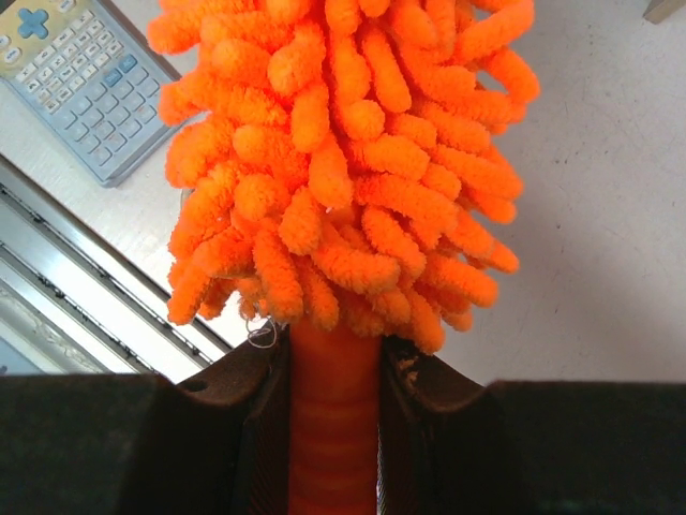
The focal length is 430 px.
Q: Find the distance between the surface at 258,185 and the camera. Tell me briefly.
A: Around 0.089 m.
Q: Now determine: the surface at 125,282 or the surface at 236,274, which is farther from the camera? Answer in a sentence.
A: The surface at 125,282 sits farther back.
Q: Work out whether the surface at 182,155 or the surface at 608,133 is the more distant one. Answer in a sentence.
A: The surface at 608,133, it's more distant.
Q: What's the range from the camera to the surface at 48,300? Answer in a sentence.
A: It's roughly 0.283 m from the lens.
